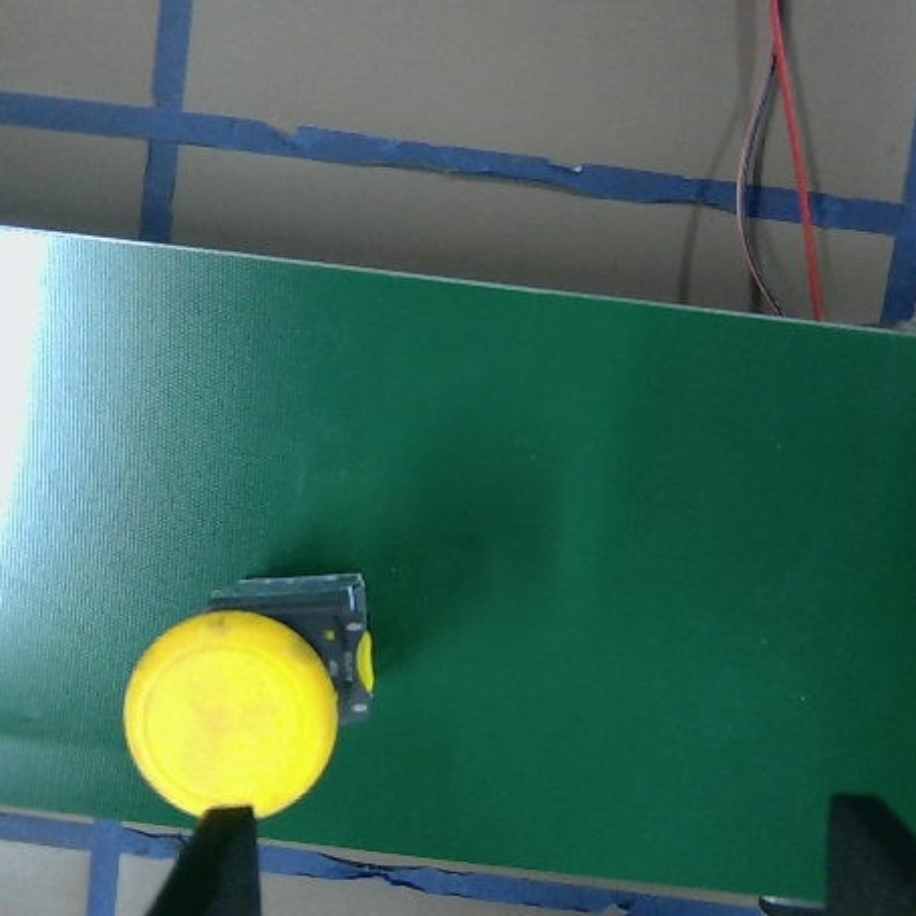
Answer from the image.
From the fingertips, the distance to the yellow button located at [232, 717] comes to seven centimetres.
